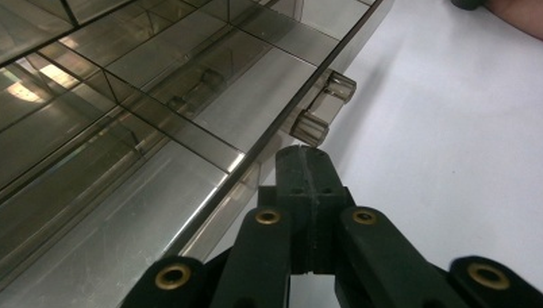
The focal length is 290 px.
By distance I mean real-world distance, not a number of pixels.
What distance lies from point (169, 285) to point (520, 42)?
0.310 meters

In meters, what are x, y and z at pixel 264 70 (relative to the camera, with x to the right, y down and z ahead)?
(-0.005, -0.054, 0.190)

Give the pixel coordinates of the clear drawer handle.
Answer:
(322, 110)

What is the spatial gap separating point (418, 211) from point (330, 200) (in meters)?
0.088

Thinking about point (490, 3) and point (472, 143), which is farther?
point (490, 3)

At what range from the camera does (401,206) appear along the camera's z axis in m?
0.144

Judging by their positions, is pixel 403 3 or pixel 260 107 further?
pixel 403 3

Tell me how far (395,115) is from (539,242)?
0.305ft

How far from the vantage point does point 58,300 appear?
0.358 ft

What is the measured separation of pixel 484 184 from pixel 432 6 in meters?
0.183

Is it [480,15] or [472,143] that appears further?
[480,15]

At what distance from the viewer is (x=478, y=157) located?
16.6 cm

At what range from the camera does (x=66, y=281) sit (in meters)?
0.113

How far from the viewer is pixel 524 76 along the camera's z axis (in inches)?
8.35

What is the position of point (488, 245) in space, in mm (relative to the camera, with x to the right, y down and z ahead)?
(102, 43, 137)

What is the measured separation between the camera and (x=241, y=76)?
185mm

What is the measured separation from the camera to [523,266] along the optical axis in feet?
0.436

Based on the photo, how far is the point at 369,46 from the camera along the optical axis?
216 mm
